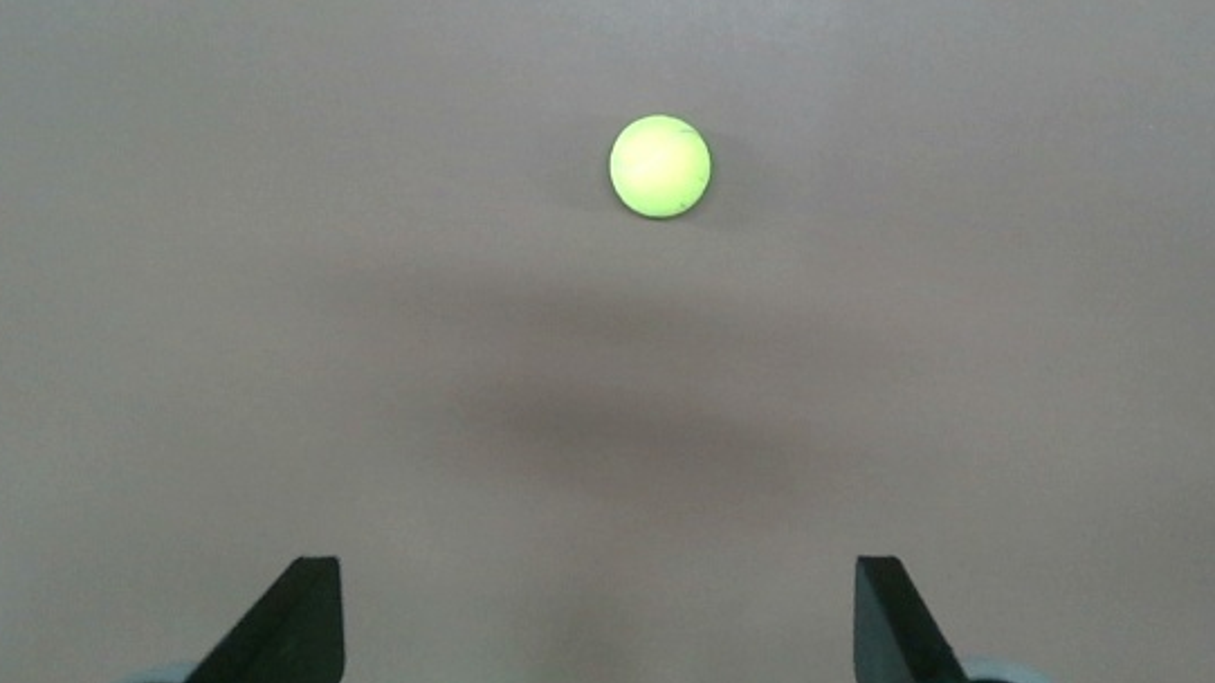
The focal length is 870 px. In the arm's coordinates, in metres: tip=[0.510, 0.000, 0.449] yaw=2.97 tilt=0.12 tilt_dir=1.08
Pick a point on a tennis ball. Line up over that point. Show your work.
Tennis ball: at (661, 153)
Going straight down, the gripper lands at: (662, 210)
Offset right in the picture ≈ 0.001 m
Offset up in the picture ≈ 0.038 m
Picture right, in the arm's axes = (cos(yaw), sin(yaw)) = (cos(2.97), sin(2.97)) = (-0.985, 0.171)
Picture up, in the arm's axes = (-sin(yaw), cos(yaw)) = (-0.171, -0.985)
Move = offset right * picture right + offset up * picture up = 0.001 * (-0.985, 0.171) + 0.038 * (-0.171, -0.985) = (-0.007, -0.037) m
Target = tip + move = (0.510, 0.000) + (-0.007, -0.037) = (0.503, -0.037) m
Length of the move = sqrt((-0.007)^2 + (-0.037)^2) = 0.038 m
Lined up before moving (within 0.02 m)? 0.038 >= 0.02, so no
